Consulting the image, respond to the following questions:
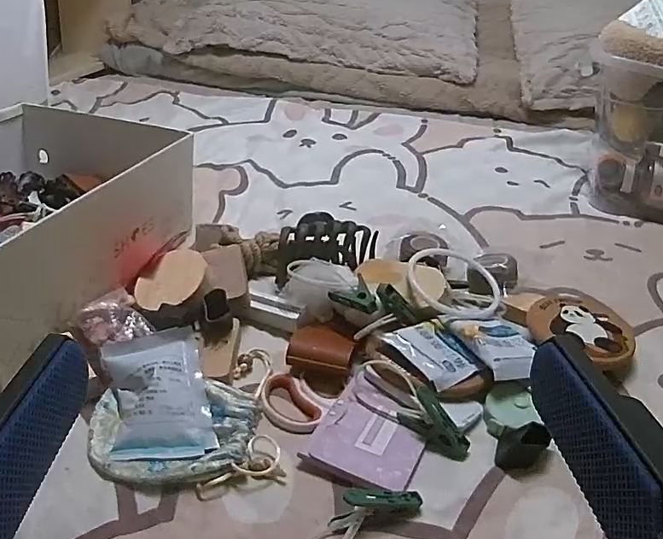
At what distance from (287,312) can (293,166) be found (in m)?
0.357

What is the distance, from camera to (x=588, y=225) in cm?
59.8

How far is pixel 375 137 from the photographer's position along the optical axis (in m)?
0.811

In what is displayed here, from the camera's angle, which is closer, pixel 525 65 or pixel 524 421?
pixel 524 421

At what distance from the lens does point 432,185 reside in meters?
0.673

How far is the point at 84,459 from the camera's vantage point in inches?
11.34

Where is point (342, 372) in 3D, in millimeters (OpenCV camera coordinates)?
(8, 73, 367)

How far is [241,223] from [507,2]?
3.290 feet

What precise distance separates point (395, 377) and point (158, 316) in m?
0.175

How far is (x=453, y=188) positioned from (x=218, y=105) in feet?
1.559

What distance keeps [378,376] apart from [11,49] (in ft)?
2.150

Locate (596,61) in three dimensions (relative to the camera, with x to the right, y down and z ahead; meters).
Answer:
(0.342, -0.251, 0.570)

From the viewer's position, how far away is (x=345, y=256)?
46.2 centimetres

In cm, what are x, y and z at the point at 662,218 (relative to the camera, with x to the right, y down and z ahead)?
(43.6, -5.1, 59.4)

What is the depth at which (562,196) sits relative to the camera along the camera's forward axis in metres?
0.661

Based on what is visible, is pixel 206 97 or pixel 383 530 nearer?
pixel 383 530

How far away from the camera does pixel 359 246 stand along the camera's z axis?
0.470 meters

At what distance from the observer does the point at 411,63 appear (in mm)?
978

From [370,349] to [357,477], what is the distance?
0.353ft

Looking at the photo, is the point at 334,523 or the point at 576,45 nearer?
the point at 334,523

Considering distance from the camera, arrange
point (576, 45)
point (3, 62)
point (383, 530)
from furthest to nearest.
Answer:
point (576, 45) > point (3, 62) > point (383, 530)

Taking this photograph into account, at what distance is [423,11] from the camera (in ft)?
3.569

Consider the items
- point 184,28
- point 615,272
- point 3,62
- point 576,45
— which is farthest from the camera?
point 184,28
